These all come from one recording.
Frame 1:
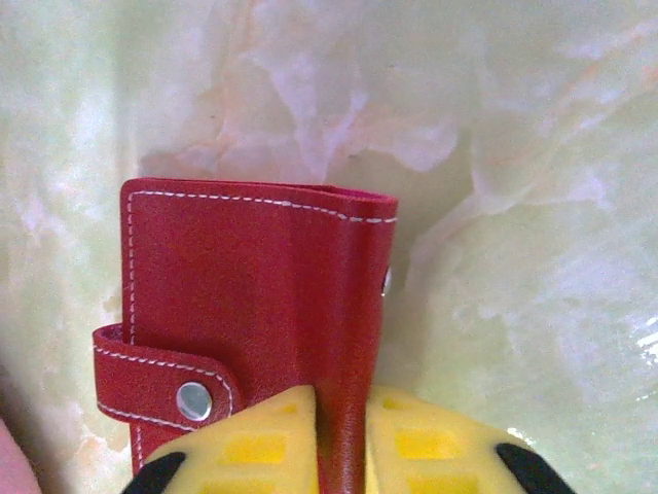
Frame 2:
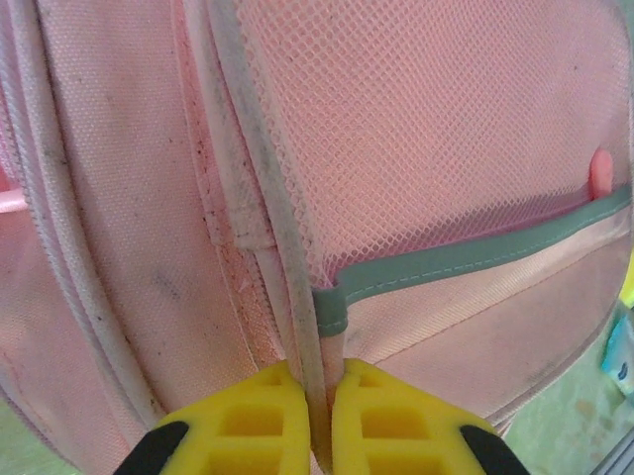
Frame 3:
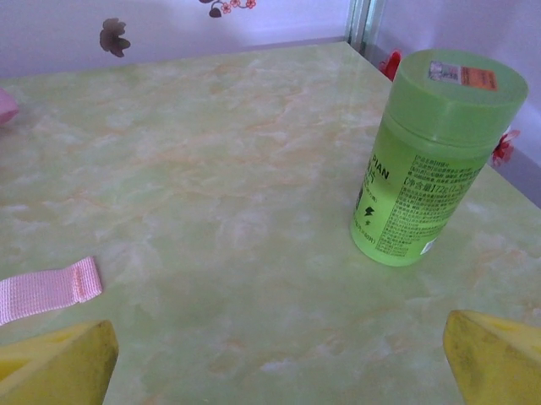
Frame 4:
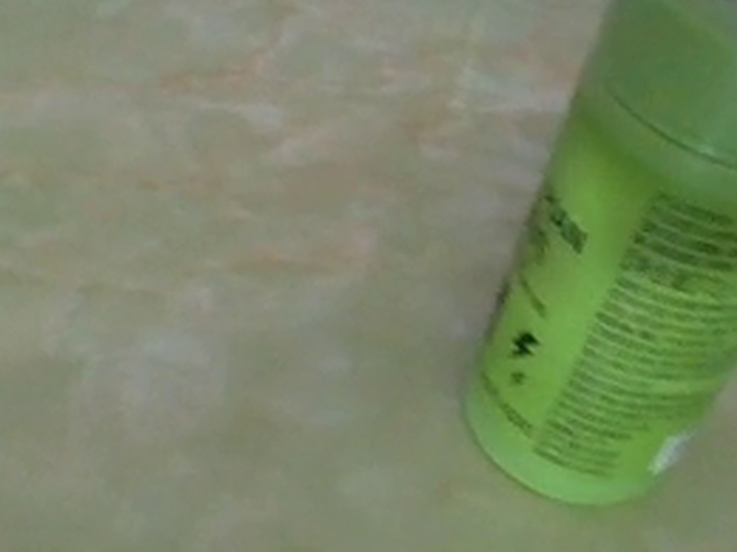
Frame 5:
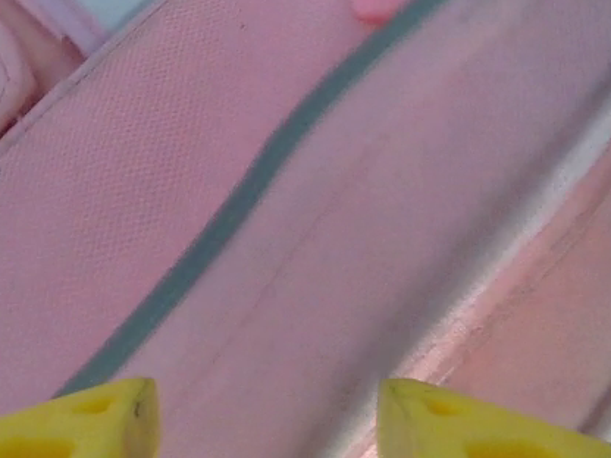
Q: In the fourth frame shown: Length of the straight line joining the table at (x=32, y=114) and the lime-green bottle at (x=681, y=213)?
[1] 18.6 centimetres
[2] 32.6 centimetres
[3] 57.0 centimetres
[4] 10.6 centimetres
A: [1] 18.6 centimetres
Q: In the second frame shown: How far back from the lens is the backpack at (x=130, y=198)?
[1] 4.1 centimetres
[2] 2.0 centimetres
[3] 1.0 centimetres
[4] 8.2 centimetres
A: [4] 8.2 centimetres
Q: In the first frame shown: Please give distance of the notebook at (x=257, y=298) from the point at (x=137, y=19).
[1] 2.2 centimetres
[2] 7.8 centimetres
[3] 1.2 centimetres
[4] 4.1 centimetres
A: [2] 7.8 centimetres
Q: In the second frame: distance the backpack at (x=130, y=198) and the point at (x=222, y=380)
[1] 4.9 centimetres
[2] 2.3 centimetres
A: [1] 4.9 centimetres
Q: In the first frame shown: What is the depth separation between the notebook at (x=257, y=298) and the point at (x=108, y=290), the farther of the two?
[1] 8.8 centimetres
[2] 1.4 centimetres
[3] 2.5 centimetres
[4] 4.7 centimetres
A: [3] 2.5 centimetres
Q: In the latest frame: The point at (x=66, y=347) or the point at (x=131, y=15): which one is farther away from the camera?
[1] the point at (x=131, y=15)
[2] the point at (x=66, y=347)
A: [1] the point at (x=131, y=15)
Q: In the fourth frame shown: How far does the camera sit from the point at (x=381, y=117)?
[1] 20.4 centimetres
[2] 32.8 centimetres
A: [2] 32.8 centimetres
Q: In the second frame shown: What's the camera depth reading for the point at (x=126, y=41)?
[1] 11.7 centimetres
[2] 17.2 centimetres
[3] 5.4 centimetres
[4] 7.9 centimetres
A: [4] 7.9 centimetres
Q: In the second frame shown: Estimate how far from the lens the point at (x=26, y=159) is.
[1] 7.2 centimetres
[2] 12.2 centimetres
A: [1] 7.2 centimetres
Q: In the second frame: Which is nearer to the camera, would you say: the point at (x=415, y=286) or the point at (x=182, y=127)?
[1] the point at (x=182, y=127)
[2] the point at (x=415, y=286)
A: [1] the point at (x=182, y=127)
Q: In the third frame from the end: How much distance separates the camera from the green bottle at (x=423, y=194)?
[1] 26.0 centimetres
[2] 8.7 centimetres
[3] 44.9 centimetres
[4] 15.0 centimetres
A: [4] 15.0 centimetres
